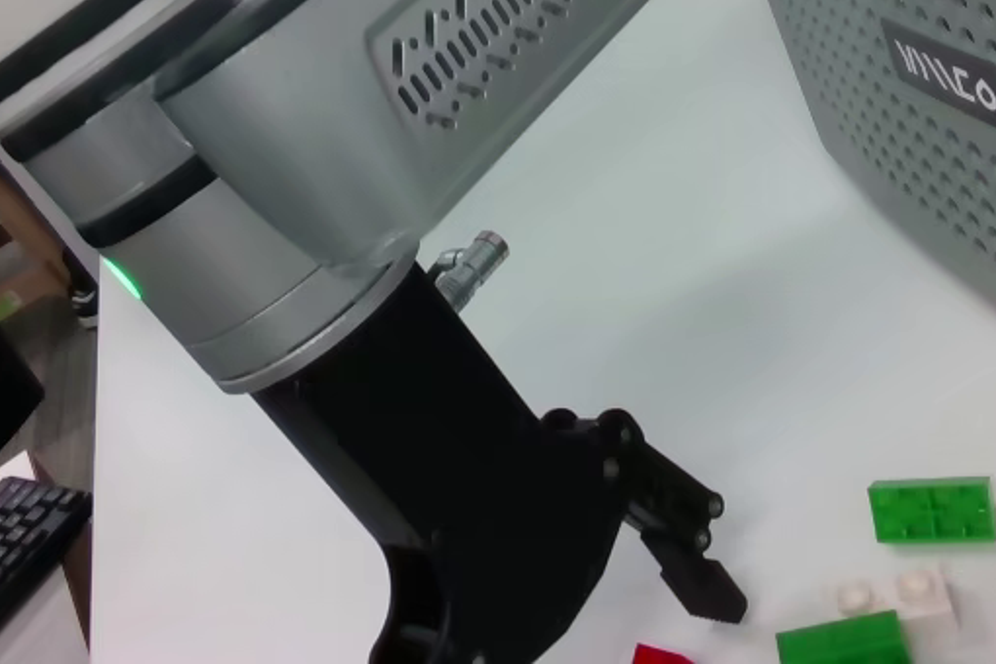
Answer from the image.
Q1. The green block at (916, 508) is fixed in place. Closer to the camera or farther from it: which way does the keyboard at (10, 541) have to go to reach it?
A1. Closer

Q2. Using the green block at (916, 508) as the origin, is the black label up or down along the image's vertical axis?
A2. Up

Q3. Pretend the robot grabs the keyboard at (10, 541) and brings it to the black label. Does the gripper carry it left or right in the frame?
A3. Right

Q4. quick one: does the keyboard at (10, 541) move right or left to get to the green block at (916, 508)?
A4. Right

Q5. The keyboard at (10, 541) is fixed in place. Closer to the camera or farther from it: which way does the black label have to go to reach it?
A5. Farther

